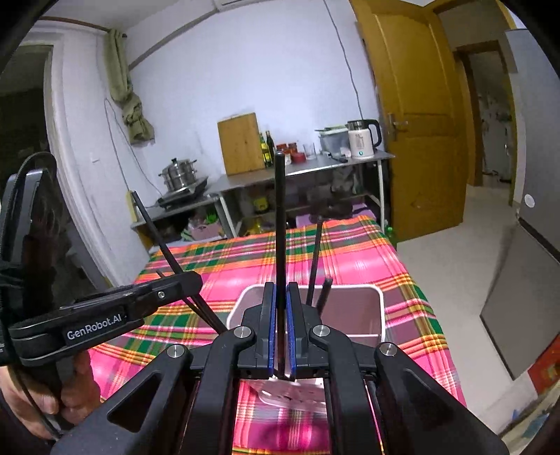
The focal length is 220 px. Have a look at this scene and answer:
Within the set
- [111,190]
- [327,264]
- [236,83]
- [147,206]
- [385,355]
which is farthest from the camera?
[147,206]

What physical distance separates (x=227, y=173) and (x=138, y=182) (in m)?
0.732

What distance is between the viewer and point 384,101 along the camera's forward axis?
104.9 centimetres

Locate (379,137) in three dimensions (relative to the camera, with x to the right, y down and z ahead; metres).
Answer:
(0.599, -0.581, 1.083)

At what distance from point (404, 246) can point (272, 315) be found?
1695 millimetres

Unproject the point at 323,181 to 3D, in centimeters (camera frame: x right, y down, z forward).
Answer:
(34.1, -40.7, 157.3)

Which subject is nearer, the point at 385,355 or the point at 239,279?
the point at 385,355

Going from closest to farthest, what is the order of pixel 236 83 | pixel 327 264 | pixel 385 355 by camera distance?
1. pixel 385 355
2. pixel 327 264
3. pixel 236 83

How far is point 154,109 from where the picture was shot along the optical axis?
1350 mm

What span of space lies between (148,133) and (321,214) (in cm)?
152.7

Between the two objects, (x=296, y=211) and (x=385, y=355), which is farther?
(x=296, y=211)

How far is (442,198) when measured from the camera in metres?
1.338

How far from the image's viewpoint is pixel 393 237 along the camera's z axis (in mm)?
1343

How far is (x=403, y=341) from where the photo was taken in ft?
0.796

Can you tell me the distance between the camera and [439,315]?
89.1cm

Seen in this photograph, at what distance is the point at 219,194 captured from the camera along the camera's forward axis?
4.151 feet

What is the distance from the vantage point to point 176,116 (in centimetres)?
140.5

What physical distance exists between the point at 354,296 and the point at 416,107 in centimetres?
149.8

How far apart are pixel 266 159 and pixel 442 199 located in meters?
1.439

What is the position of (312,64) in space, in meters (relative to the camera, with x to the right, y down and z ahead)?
(0.257, -1.272, 1.228)

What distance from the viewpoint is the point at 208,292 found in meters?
0.452

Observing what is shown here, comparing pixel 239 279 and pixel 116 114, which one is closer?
pixel 239 279

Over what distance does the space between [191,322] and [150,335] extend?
10.9 centimetres
